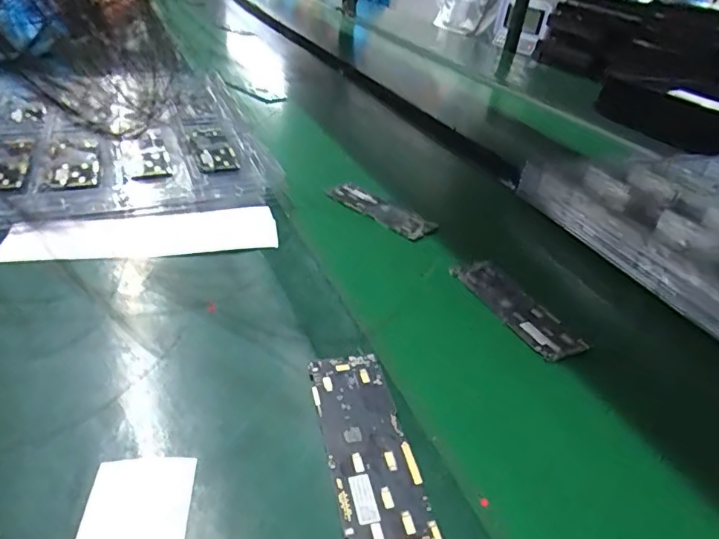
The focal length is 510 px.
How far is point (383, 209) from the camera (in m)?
0.546
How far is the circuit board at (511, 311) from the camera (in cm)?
41.8
